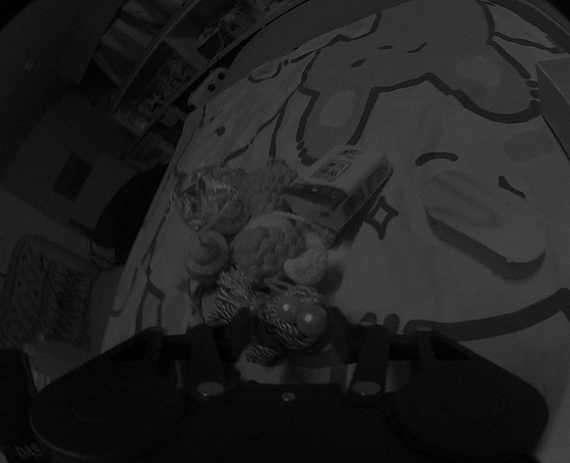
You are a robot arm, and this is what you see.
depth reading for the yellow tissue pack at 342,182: 18 cm
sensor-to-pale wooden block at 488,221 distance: 12 cm
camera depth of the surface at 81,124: 163 cm
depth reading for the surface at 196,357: 7 cm
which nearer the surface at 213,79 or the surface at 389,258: the surface at 389,258
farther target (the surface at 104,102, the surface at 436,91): the surface at 104,102
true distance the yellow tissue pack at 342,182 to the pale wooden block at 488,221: 10 cm
